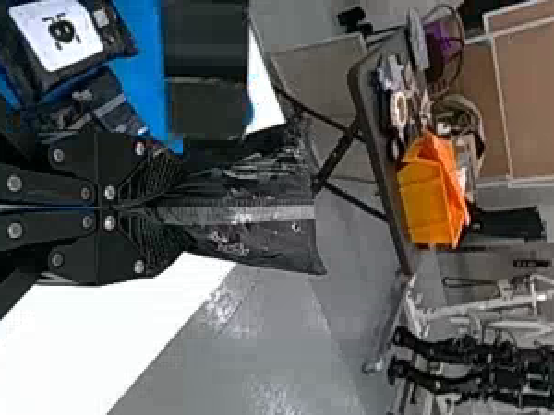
Operator: which is deeper the white-labelled packet at x=58, y=35 or the point at x=527, y=32
1) the point at x=527, y=32
2) the white-labelled packet at x=58, y=35
Robot: 1
Operator: How far away from the viewer does the point at x=373, y=56 sit?
1) 4.1 feet
2) 2.7 feet
3) 1.8 feet
Robot: 1
Operator: Is the point at x=268, y=47 nearer than 3 feet to the camera or not?
1) No
2) Yes
Robot: 1
Operator: Under 4.2 feet from the camera, the point at x=449, y=23?
1) Yes
2) No
Robot: 2
Operator: dist the point at x=449, y=23 to the white-labelled packet at x=58, y=35?
1) 1.7 feet
2) 10.3 feet
3) 3.1 feet
4) 5.7 feet
Robot: 2
Operator: Tell me the distance between the camera and the point at x=462, y=76.
1) 18.6 feet
2) 33.6 feet
3) 5.7 feet
4) 10.4 feet
Robot: 4
Operator: How do the point at x=499, y=266 and the point at x=510, y=120 compare, which is closer to the camera?
1) the point at x=510, y=120
2) the point at x=499, y=266
Robot: 1
Operator: What's the straight distance from the point at x=373, y=56 over to the point at x=499, y=266?
1) 29.6 feet
2) 43.7 feet
3) 20.1 feet
4) 13.6 feet
Robot: 4
